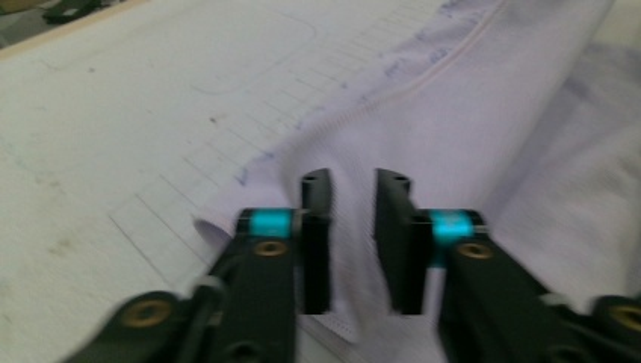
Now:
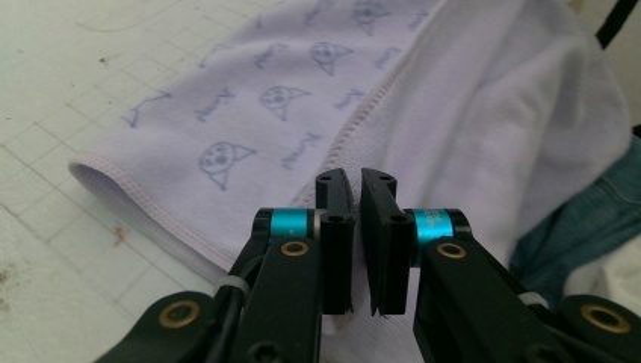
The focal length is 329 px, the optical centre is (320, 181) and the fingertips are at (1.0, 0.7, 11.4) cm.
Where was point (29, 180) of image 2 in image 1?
[157, 228]
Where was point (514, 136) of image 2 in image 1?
[616, 207]
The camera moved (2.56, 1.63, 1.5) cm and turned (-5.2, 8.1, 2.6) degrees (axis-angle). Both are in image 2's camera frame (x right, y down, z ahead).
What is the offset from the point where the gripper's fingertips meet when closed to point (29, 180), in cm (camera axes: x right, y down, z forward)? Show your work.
Same point in image 1: (157, 228)
Lens distortion: small
Corrected for the turn = (157, 228) rotated by (5.2, -8.1, -2.6) degrees = (98, 209)
Disparity in x = 98 - 29 = 69 px
Pixels from centre = 98 - 320 = -222 px
Depth = (focal length × move right - pixels from centre × move ahead) / disparity = (329 × 2.56 - (-222) × 1.5) / 69 = (842.24 - (-333)) / 69 = 1175.24 / 69 = 17.0 cm
Right of the camera ≈ -15.2 cm
Down from the camera ≈ 0.0 cm
From the fingertips = (right, down, depth) - fingertips = (-15.2, 0.0, 17.0) - (1.0, 0.7, 11.4) = (-16.2, -0.7, 5.6) cm
Between the fingers? no
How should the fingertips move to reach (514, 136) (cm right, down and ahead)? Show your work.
Same point in image 1: (616, 207)
Lens distortion: small
Corrected for the turn = (616, 207) rotated by (5.2, -8.1, -2.6) degrees = (541, 165)
Disparity in y = 165 - 136 = 29 px
Pixels from centre = 165 - 181 = -16 px
Depth = (focal length × move down - pixels from centre × move ahead) / disparity = (329 × 1.63 - (-16) × 1.5) / 29 = (536.27 - (-24)) / 29 = 560.27 / 29 = 19.3 cm
Right of the camera = (x - centre x) × depth / focal length = (514 - 320) × 19.3 / 329 = 11.4 cm
Down from the camera = (y - centre y) × depth / focal length = (136 - 181) × 19.3 / 329 = -2.6 cm
From the fingertips = (right, down, depth) - fingertips = (11.4, -2.6, 19.3) - (1.0, 0.7, 11.4) = (10.4, -3.3, 7.9) cm
Between the fingers? no
